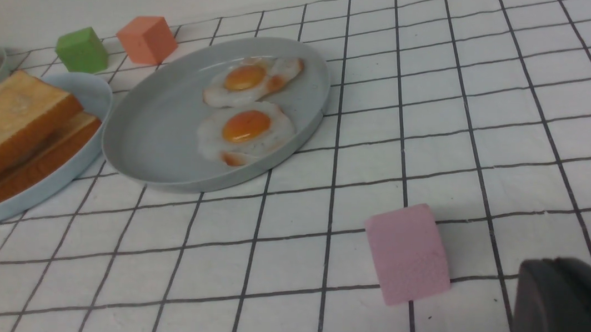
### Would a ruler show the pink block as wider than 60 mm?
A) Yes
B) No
B)

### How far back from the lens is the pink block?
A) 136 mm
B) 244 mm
B)

